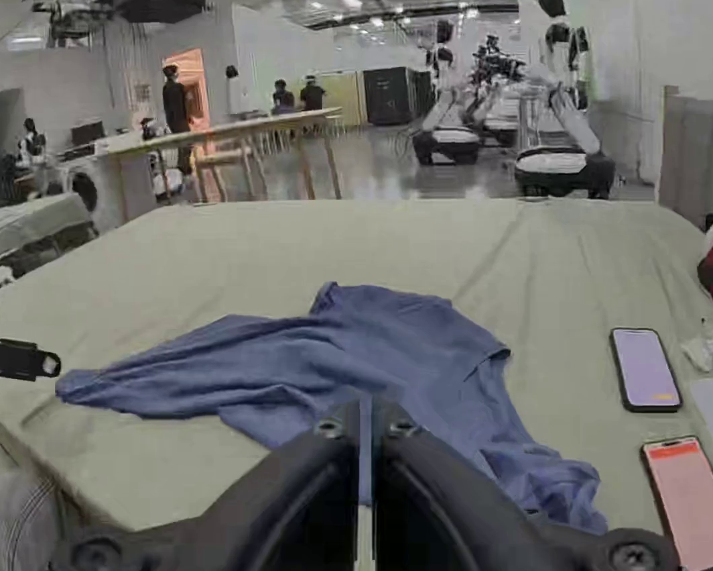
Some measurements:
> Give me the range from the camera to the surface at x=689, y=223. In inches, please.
About 28.9 inches
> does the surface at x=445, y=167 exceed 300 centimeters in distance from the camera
Yes
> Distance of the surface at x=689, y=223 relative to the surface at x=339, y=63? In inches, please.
About 313.0 inches
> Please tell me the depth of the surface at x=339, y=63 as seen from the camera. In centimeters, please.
About 713.2 centimeters
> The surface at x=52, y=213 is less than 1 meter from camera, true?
No
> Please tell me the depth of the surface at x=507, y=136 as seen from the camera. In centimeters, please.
About 438.0 centimeters
